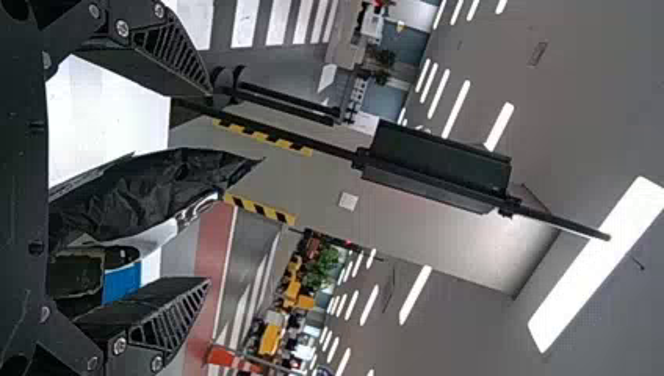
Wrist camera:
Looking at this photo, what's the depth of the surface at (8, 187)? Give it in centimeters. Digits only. 9
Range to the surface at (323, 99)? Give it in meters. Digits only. 7.44
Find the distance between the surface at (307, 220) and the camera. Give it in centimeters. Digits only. 277
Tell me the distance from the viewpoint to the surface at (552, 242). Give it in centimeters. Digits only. 247
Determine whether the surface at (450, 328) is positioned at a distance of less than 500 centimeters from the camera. Yes.
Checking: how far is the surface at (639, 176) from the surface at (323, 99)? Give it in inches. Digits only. 242
